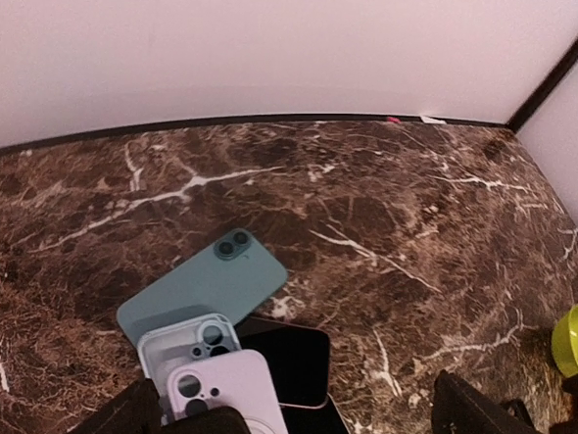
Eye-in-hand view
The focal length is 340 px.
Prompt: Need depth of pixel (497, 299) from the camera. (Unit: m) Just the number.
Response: 0.378

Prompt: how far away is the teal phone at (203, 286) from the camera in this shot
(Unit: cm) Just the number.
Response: 27.2

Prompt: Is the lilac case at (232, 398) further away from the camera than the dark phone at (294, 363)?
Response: no

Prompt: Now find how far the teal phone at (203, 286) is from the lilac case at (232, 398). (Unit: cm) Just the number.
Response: 9.8

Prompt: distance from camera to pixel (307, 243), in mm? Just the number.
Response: 346

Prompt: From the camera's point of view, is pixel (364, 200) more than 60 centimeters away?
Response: no

